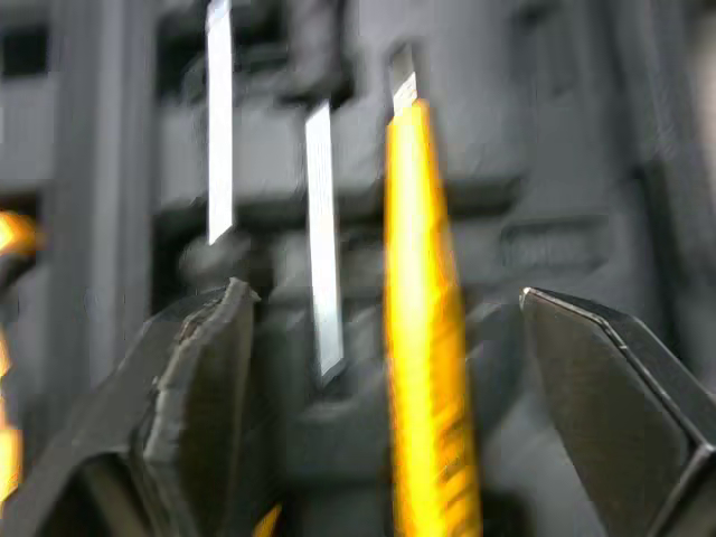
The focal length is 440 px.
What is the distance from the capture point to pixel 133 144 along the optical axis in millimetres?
122

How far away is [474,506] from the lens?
0.099m

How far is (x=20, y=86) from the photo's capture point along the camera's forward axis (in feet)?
0.436

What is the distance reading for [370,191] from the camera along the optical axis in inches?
4.47

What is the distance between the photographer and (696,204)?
0.354ft

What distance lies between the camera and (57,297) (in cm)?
11.9

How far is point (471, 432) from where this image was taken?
4.05 inches

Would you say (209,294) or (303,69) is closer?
(209,294)

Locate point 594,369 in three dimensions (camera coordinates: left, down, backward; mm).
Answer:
(-40, 17, -74)

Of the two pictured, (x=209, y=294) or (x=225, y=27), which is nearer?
(x=209, y=294)

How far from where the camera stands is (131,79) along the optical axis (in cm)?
12.5

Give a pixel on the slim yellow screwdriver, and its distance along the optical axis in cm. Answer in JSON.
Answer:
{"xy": [424, 337], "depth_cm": 10.2}

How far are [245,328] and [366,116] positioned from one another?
64 mm

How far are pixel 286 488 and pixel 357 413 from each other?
0.026 metres

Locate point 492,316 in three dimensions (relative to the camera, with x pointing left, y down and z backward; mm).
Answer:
(-34, 12, -110)

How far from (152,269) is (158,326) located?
2.02 inches

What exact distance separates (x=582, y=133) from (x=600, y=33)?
0.031 meters
